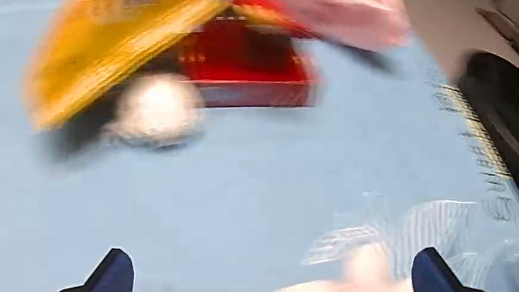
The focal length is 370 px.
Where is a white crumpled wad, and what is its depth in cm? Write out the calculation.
Location: (158, 112)
Edge pixels: (153, 73), (153, 146)
Size in pixels = 146 - 73 = 73 px
True size ~ 4.1 cm
Depth = focal length * true size / size in pixels = 370 * 4.1 / 73 = 20.8 cm
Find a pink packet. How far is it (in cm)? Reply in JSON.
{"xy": [340, 8], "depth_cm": 28.7}
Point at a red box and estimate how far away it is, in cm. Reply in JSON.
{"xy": [253, 67], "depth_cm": 23.4}
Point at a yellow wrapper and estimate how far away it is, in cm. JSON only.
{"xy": [107, 43], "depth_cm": 16.4}
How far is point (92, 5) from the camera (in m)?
0.153
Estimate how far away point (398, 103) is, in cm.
28.7
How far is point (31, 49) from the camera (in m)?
0.232
